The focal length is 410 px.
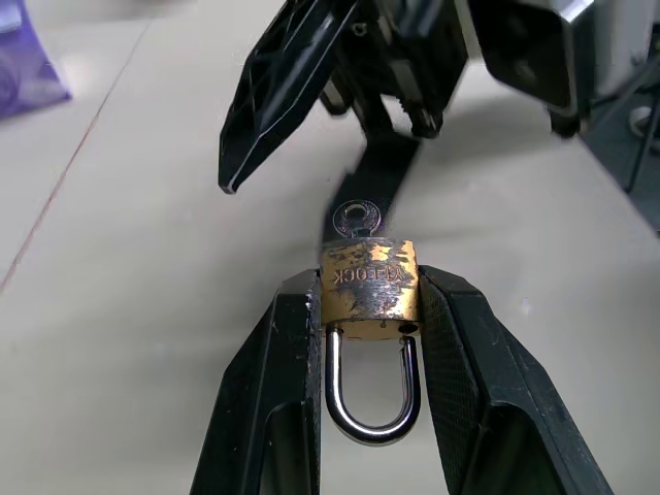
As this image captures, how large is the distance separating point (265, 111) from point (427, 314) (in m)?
0.062

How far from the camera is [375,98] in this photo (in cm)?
14.8

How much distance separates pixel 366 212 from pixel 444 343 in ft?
0.169

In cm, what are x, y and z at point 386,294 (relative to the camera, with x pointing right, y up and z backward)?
(1.2, -1.0, -9.1)

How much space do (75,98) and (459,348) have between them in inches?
16.64

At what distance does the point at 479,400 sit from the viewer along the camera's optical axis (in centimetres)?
6.0

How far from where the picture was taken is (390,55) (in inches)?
4.84

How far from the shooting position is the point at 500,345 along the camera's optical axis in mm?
66

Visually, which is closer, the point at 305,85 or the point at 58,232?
the point at 305,85

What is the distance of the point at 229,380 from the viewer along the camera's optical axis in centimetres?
6.5

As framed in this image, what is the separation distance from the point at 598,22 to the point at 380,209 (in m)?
0.076

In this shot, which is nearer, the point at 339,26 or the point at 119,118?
the point at 339,26

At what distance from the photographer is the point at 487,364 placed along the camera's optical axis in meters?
0.063

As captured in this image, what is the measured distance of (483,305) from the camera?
7.4 centimetres

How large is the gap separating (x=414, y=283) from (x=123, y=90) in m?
0.380

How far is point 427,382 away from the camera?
87 mm

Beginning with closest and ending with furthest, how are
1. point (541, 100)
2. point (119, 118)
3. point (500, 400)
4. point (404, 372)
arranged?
point (500, 400)
point (404, 372)
point (541, 100)
point (119, 118)

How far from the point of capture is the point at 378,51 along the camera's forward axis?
0.123 m

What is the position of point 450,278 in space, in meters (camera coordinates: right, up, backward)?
(0.026, -0.006, -0.089)

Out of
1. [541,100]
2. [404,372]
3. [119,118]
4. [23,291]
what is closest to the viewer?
[404,372]

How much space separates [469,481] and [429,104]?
116mm

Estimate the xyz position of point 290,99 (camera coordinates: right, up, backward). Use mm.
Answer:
(-10, 38, -101)

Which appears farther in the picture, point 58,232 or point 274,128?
point 58,232
